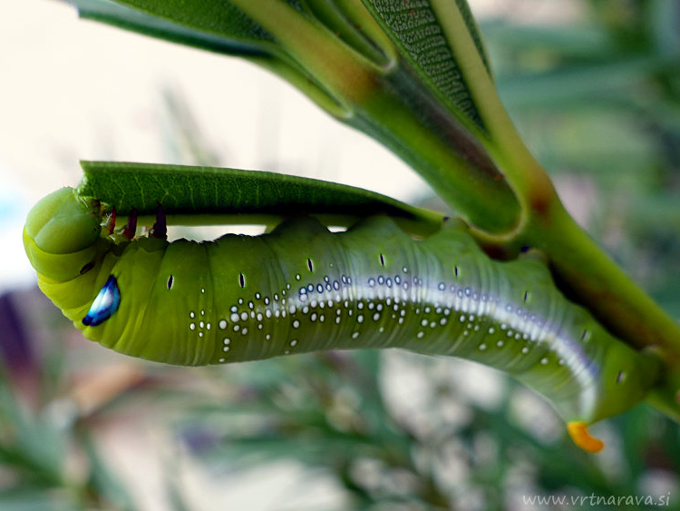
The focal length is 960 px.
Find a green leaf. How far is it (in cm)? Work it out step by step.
Location: (238, 194)
Edge pixels: (82, 181), (442, 216)
Apparent span = sqrt((442 - 82)^2 + (216 - 181)^2) = 362 px
True span ≈ 4.3 cm
Distance from the camera = focal length * true span / apparent span = 960 * 4.3 / 362 = 11.4 cm
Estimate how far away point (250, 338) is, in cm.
13.5
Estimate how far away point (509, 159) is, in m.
0.117
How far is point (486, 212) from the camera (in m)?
0.121
